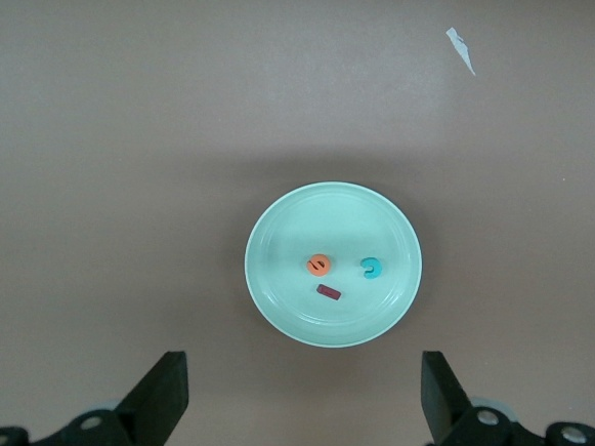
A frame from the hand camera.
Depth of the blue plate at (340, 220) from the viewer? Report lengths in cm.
Close to 45.4 centimetres.

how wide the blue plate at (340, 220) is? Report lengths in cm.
My estimate is 19.7 centimetres.

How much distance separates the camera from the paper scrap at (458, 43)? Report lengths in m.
The depth is 0.413 metres.

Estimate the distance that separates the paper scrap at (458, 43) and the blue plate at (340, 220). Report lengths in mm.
Roughly 227 millimetres.

